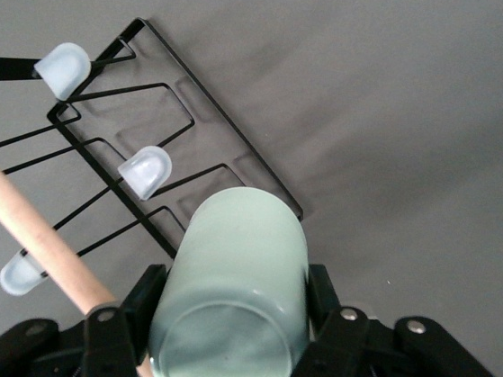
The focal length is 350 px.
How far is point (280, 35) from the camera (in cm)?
29.3
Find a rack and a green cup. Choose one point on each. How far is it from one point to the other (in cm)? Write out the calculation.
Rack: pixel (198, 94), depth ≈ 31.2 cm
Green cup: pixel (233, 279), depth ≈ 12.1 cm
Gap in the image plane ≈ 10.9 cm
Depth gap = 31.2 - 12.1 = 19.1 cm
Distance = √(gap in the image plane² + depth gap²) = √(10.9² + 19.1²) = 22.0 cm
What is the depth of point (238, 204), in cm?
18.1
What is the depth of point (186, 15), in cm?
29.7
